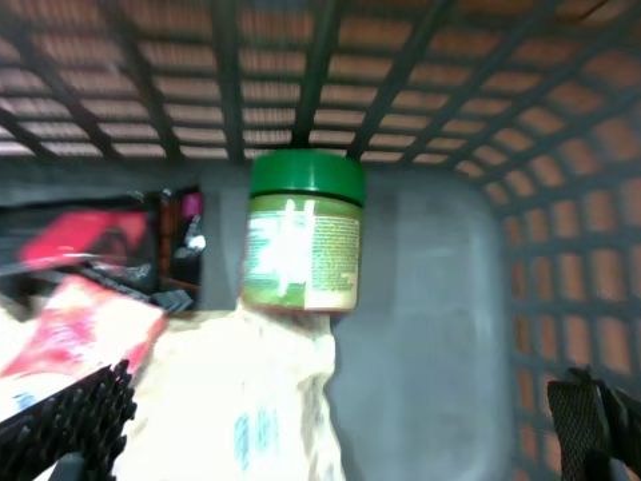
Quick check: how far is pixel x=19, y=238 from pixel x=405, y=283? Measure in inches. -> roughly 9 inches
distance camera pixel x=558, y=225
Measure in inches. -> roughly 9 inches
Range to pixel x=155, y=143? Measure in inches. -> roughly 10 inches
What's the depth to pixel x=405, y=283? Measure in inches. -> roughly 12 inches
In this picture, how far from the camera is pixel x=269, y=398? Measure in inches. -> roughly 9 inches
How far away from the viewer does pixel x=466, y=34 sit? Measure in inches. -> roughly 6 inches
